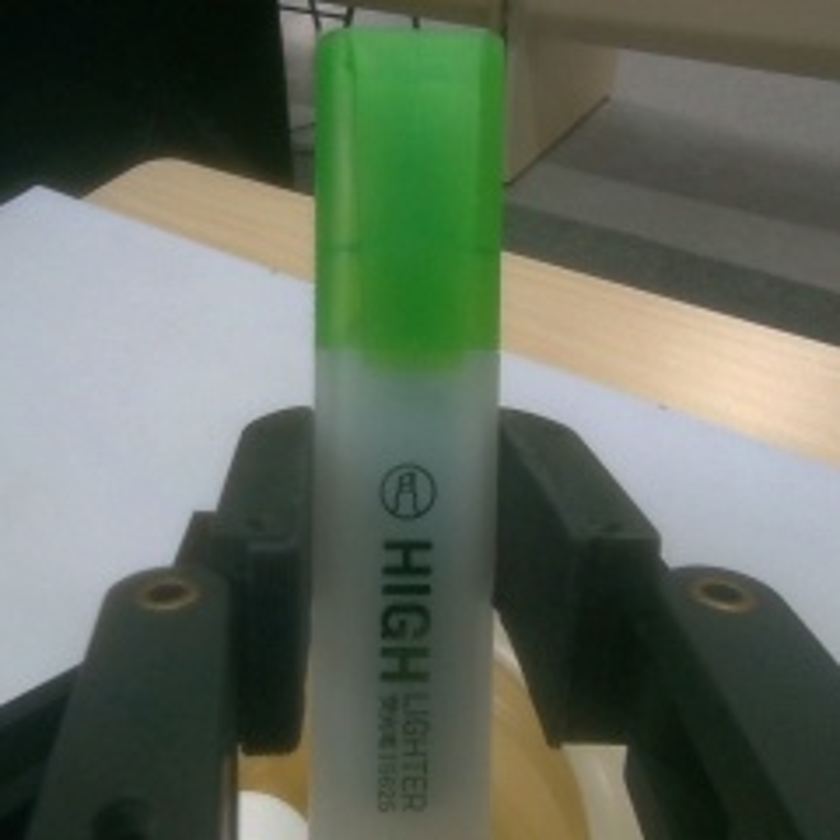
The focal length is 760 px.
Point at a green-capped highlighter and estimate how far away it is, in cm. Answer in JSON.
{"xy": [411, 82], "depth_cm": 7.9}
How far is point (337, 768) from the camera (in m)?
0.086
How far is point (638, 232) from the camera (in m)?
1.562
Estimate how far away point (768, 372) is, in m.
0.335
